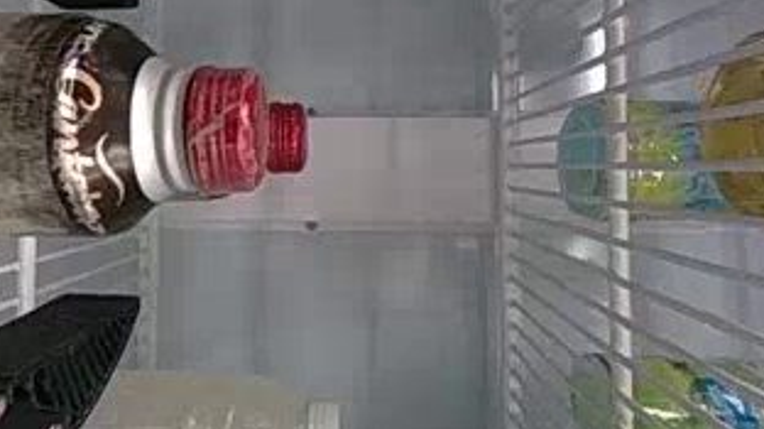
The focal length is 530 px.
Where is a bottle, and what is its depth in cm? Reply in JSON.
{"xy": [55, 131], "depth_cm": 13.3}
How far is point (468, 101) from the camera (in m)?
0.429
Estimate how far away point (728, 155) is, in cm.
16.8
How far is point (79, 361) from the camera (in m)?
0.139
